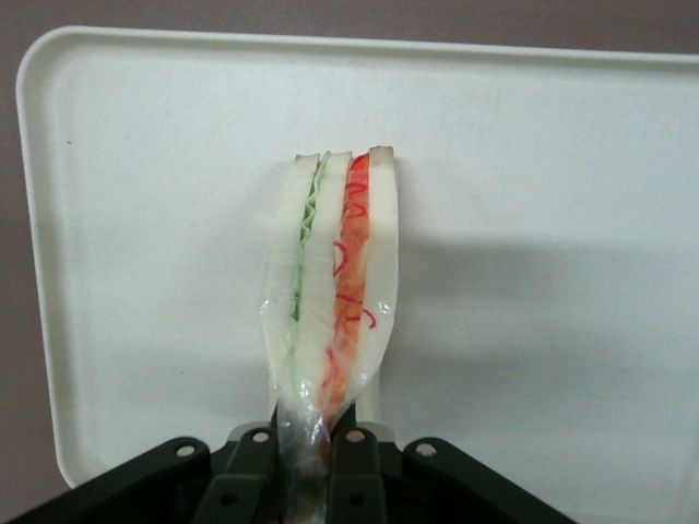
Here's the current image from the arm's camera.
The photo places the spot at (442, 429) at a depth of 24.0 cm.
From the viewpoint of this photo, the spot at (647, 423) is 23.2 cm away.
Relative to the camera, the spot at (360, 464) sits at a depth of 10.4 cm.
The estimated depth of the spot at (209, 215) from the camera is 22.1 cm.
